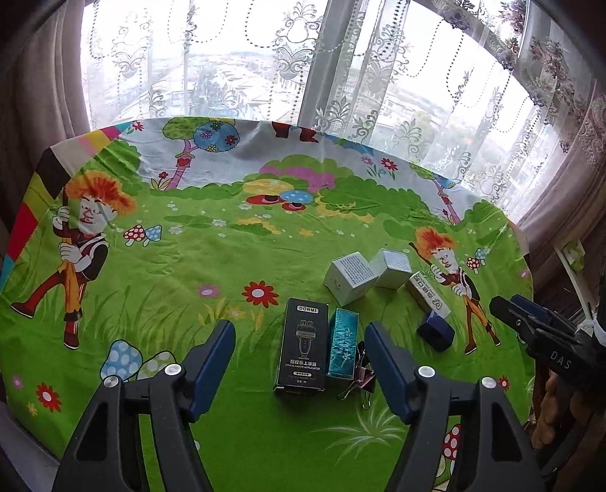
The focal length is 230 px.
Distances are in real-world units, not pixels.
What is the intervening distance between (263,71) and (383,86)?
0.28 meters

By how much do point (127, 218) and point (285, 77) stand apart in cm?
45.4

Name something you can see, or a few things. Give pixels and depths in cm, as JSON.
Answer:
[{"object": "dark blue box", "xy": [436, 333], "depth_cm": 24.0}, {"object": "long white box", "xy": [426, 293], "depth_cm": 28.5}, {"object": "white cube box", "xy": [350, 278], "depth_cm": 24.3}, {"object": "cartoon tablecloth", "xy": [227, 257], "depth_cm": 27.7}, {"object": "teal box", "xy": [343, 348], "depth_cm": 19.9}, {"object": "black DORMI box", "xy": [301, 348], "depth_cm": 18.6}]

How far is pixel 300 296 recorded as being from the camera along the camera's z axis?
0.27 meters

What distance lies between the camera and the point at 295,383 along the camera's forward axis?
0.17 meters

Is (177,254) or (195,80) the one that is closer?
(177,254)

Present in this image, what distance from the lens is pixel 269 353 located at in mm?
215

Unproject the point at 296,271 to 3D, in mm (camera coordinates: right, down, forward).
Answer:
(-3, 12, 286)

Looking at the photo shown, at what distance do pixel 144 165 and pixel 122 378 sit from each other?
0.36 metres

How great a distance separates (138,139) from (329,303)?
0.48 m

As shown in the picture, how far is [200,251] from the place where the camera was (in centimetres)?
27.5

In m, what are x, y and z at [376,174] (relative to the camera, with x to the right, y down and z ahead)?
(0.172, -0.193, 0.469)

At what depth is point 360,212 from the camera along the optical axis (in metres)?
0.40

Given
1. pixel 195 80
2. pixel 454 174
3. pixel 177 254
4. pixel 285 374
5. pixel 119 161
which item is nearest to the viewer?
pixel 285 374

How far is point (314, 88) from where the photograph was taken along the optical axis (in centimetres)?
43.7

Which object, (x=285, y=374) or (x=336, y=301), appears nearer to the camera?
(x=285, y=374)

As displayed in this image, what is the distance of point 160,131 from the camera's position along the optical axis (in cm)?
38.2

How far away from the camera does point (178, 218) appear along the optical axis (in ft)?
1.00
